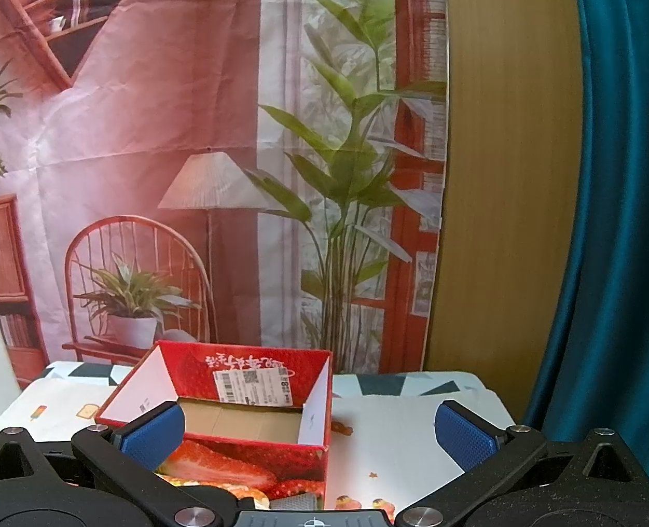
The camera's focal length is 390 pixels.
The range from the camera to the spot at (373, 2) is 70.2 cm.
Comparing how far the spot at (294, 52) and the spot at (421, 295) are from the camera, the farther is the spot at (421, 295).
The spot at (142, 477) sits 6.1 cm from the camera.
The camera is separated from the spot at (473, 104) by 75.5 cm.
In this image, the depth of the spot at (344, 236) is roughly 84.9 cm.
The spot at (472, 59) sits 72.7 cm from the camera.
